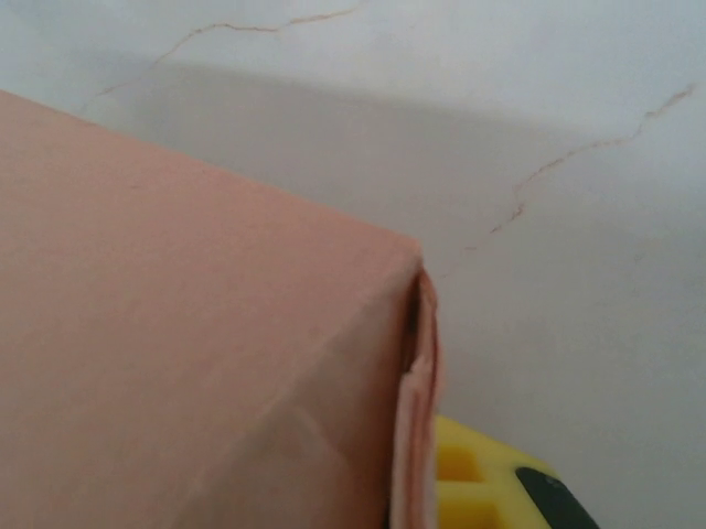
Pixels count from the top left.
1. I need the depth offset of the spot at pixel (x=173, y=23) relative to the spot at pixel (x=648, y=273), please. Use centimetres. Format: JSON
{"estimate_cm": 7.0}
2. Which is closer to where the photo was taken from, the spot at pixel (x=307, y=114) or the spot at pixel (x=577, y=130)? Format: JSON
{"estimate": "spot at pixel (x=577, y=130)"}
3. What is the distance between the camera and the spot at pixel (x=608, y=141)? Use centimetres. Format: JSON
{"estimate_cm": 13.8}
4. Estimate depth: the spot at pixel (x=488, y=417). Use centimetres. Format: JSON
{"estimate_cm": 12.6}
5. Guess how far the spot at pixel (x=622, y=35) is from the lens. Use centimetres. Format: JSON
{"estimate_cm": 14.6}
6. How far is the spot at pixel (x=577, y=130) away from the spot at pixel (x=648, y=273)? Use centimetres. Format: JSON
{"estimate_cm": 5.1}
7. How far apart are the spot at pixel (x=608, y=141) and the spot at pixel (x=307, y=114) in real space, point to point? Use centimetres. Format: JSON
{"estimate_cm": 10.5}
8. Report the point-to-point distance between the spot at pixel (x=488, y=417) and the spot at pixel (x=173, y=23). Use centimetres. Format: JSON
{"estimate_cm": 20.8}
